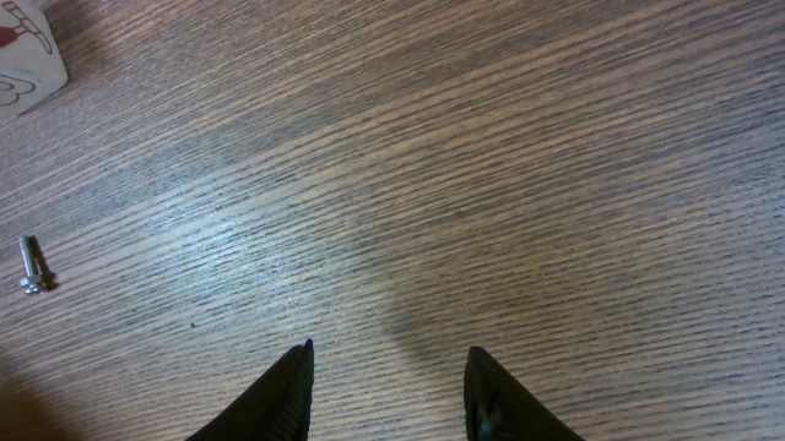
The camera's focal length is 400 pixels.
Operator: In a straight line, how far is the small screw at (x=33, y=281) from the fingertips?
Robot: 14.3 cm
